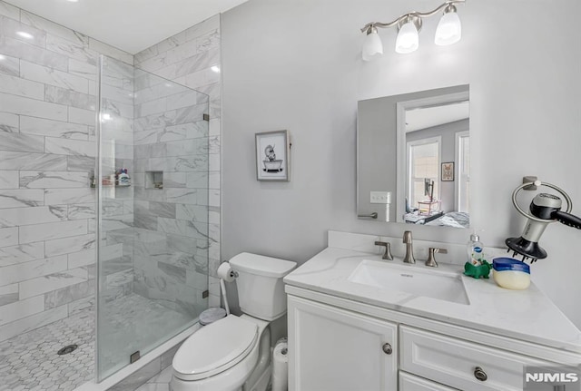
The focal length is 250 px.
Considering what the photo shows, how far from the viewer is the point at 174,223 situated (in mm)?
1942

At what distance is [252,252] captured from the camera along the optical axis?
72.3 inches

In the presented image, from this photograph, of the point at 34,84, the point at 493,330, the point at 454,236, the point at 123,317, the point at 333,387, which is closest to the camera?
the point at 493,330

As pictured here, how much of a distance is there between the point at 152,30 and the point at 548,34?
2.66 metres

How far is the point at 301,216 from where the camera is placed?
64.6 inches

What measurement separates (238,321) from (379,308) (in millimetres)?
917

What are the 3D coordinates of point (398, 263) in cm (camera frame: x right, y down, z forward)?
(54, 34, 124)

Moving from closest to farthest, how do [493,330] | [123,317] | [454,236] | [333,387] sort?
[493,330]
[333,387]
[454,236]
[123,317]

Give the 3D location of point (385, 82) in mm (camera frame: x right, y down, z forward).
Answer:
(521, -623, 1363)

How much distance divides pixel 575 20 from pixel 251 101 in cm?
166

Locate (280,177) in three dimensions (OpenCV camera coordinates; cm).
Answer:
(-7, -12, 169)

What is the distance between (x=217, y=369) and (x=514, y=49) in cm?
196

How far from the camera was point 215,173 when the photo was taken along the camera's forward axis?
202 centimetres

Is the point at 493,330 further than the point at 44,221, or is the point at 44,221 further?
the point at 44,221

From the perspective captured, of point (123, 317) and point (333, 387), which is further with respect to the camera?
point (123, 317)

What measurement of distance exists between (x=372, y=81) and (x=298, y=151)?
593mm

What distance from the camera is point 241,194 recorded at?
74.5 inches

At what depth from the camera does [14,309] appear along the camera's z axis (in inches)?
73.5

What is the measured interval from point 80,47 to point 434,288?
129 inches

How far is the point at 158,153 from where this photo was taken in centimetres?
188

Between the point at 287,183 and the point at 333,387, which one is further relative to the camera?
the point at 287,183

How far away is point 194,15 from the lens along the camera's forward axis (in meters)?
1.99

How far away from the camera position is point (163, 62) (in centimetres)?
233
